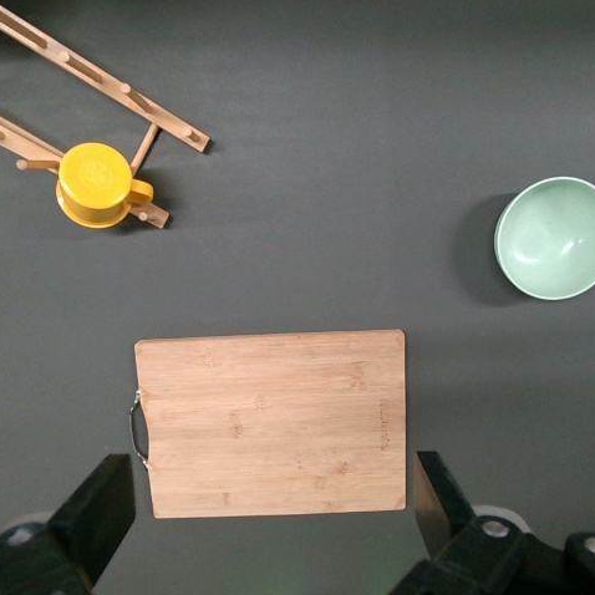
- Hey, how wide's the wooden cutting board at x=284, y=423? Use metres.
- Approximately 0.326 metres.
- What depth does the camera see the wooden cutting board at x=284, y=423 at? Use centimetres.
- I'd estimate 60.7 centimetres.
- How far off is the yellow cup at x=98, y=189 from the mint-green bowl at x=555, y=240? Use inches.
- My estimate is 20.2 inches.
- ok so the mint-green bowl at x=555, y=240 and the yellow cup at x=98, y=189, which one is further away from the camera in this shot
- The mint-green bowl sits farther back.
